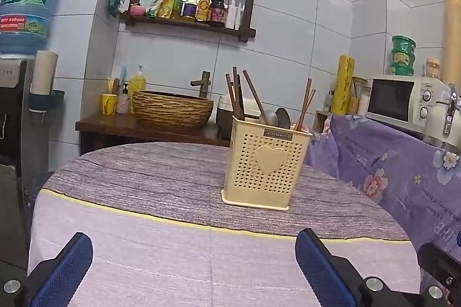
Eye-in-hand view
> In terms of width, is the woven basin at <156, 108> smaller than 200 mm? Return a boolean.
true
> In the photo, does the cream plastic utensil holder at <265, 160> lie right or left of the woven basin at <156, 108>?
right
> What is the depth of the woven basin at <156, 108> relative to the cream plastic utensil holder at <265, 160>, as seen from the camera: farther or closer?
farther
> The cream plastic utensil holder at <265, 160> remains still. In the picture, must the woven basin at <156, 108> travel down or up to get to it?
down
